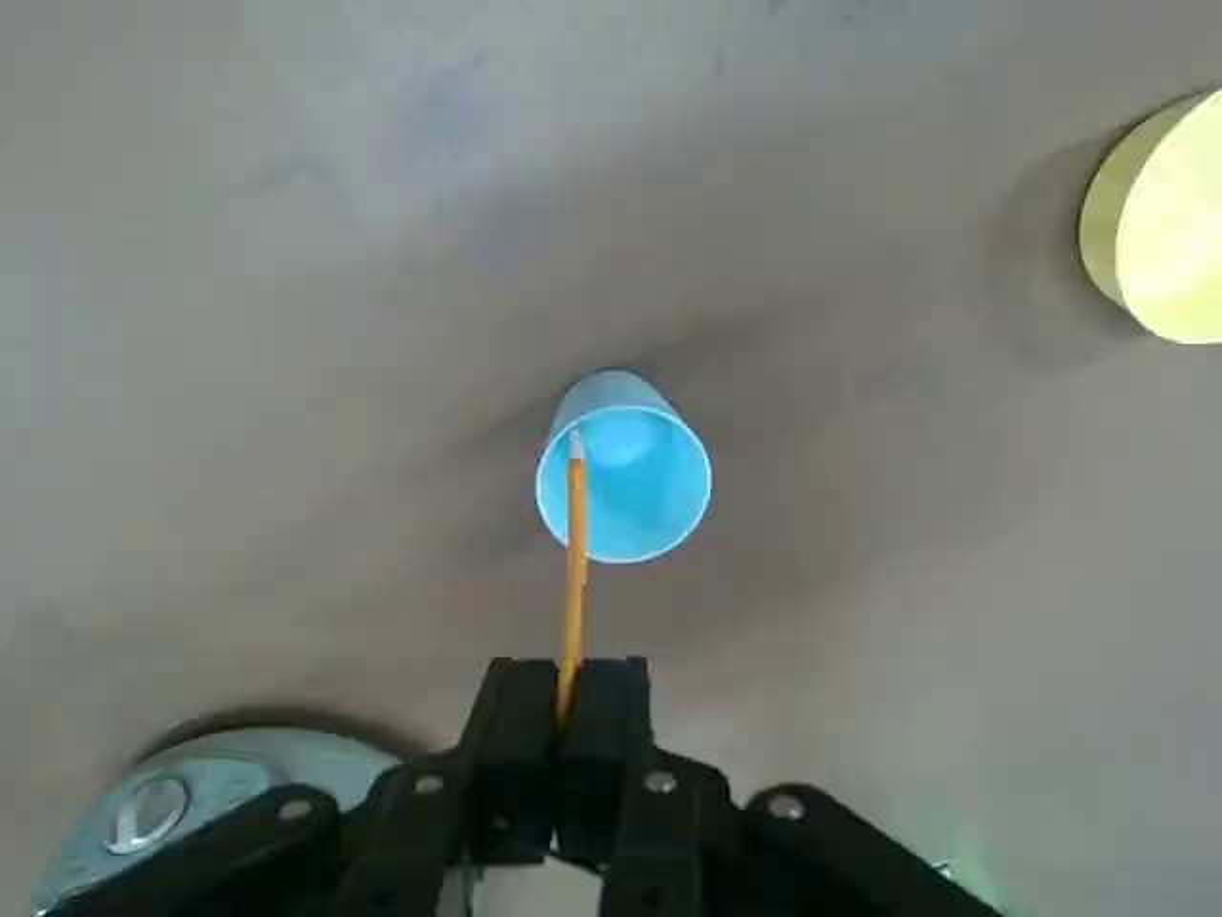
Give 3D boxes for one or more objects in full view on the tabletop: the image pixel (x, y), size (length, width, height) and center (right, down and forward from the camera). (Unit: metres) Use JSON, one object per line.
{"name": "blue cup", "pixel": [648, 474], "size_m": [0.076, 0.075, 0.076], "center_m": [0.001, -0.003, 0.361]}

